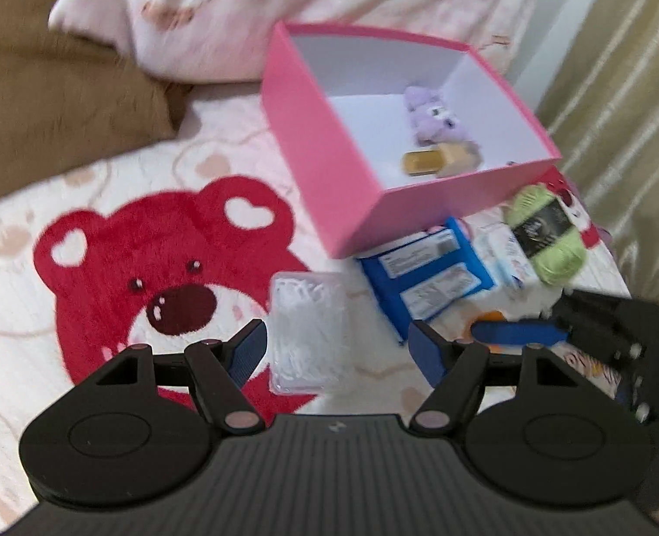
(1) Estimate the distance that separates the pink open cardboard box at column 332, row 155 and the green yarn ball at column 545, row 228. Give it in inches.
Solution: About 10.2 inches.
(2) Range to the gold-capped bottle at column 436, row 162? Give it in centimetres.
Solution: About 33.6 centimetres.
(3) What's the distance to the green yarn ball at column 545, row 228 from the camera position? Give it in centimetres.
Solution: About 30.4 centimetres.
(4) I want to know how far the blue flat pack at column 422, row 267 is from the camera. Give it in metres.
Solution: About 0.283 metres.
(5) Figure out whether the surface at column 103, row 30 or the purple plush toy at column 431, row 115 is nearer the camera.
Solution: The surface at column 103, row 30.
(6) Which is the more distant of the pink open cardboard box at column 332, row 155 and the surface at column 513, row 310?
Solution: The surface at column 513, row 310.
